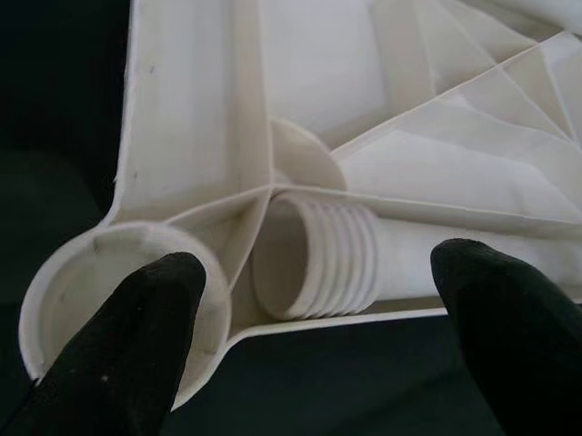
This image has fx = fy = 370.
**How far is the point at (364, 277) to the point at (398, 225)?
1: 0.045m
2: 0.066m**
1

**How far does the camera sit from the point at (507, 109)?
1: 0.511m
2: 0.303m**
2

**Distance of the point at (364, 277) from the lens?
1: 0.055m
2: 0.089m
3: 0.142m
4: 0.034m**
3

